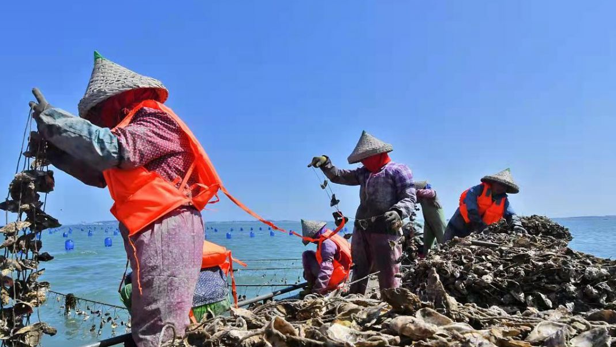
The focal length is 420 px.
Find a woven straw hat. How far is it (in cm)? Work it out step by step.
Location: (115, 84)
Opposite edges: (87, 86), (162, 83)
Span in pixels = sqrt((162 - 87)**2 + (86 - 83)**2) = 75 px
Real span ~ 37.5 cm
Distance from the camera = focal length * real span / span in pixels = 420 * 37.5 / 75 = 210.0 cm
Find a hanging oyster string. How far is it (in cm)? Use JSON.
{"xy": [23, 270], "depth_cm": 176.0}
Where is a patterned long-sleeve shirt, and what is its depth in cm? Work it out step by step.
Location: (117, 145)
Opposite edges: (40, 132), (191, 152)
Span in pixels = sqrt((191 - 40)**2 + (152 - 132)**2) = 152 px
Real span ~ 70.5 cm
Distance from the camera = focal length * real span / span in pixels = 420 * 70.5 / 152 = 194.8 cm
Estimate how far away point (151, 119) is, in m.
2.039
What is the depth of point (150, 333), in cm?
205.5
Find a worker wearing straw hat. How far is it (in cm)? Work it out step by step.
Location: (140, 186)
Opposite edges: (96, 52), (185, 325)
Span in pixels = sqrt((185 - 96)**2 + (325 - 52)**2) = 287 px
Real span ~ 139.6 cm
Distance from the camera = focal length * real span / span in pixels = 420 * 139.6 / 287 = 204.3 cm
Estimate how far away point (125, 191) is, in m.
2.036
